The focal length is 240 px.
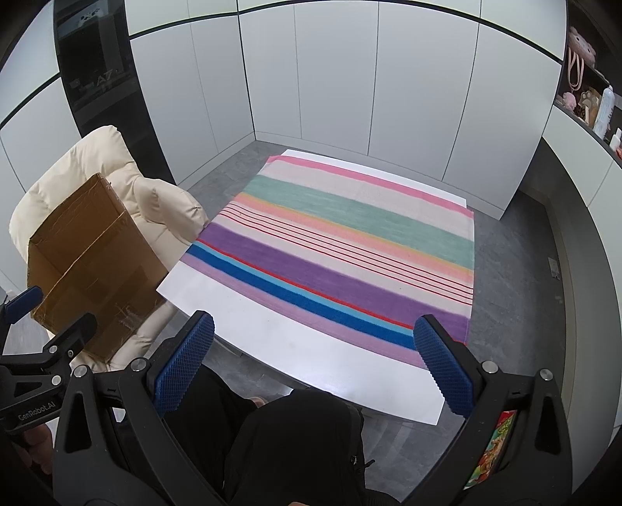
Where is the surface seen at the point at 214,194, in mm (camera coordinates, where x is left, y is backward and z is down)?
(567, -1298, -293)

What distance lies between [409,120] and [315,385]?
122.8cm

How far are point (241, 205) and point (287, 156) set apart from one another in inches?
9.14

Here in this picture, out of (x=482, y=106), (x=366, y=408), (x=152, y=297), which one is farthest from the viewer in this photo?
(x=482, y=106)

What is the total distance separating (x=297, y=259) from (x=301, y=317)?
0.110 metres

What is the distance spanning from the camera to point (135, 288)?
353 millimetres

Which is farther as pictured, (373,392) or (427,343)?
(373,392)

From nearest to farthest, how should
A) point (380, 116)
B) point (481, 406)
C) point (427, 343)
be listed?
point (481, 406) → point (427, 343) → point (380, 116)

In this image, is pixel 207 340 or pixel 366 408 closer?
pixel 207 340

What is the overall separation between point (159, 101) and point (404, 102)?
4.132ft

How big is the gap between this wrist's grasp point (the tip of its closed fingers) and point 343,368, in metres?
0.234

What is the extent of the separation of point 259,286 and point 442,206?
45.4 cm

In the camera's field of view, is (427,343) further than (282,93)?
No

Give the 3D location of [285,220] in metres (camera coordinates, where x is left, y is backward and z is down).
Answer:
(0.055, -0.497, -0.051)

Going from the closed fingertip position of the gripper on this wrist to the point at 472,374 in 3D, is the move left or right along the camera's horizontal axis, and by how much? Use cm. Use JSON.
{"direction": "right", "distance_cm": 5.2}

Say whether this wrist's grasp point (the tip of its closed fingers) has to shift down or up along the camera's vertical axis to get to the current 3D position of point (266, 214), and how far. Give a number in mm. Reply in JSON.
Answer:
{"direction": "up", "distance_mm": 102}

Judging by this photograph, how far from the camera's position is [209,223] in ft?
1.624

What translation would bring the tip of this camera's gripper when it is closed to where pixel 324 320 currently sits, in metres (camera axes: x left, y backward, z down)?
(-0.019, -0.230, 0.081)

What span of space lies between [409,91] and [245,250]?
1.082 metres

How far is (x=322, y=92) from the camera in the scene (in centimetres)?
116.9

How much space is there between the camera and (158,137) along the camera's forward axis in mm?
998

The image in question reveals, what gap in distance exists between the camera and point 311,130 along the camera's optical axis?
140.6cm

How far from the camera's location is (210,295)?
1.281 ft

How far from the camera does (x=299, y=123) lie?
1.408 m

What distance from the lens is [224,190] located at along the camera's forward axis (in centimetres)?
131.1

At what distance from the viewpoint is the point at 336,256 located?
1.431ft

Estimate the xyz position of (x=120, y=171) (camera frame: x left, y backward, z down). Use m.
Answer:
(0.580, -0.528, -0.224)
